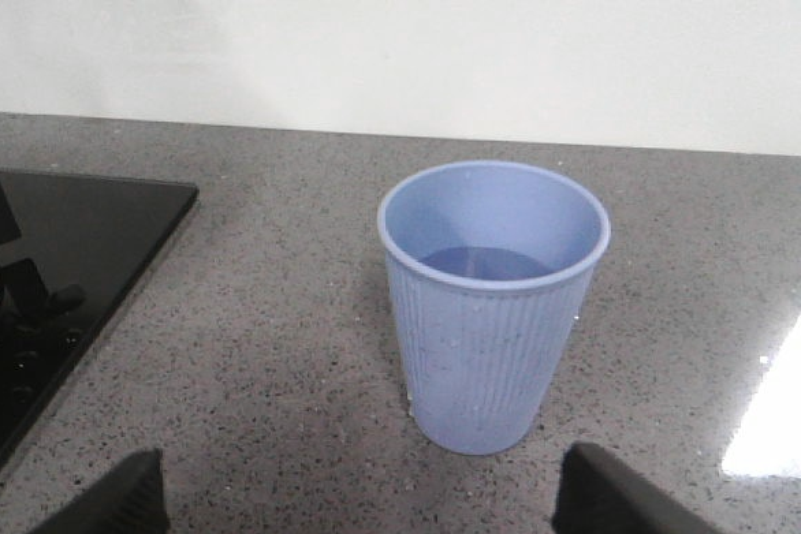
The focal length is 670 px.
**Quick one: lateral offset from the jaws to the pale blue ribbed cup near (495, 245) in centimeters? Leave out the unit. Positive means right.**
5.6

**Project the fingertip-to-pale blue ribbed cup vector onto the approach axis: how long is it in centimeters? Leave out the unit.**
17.9

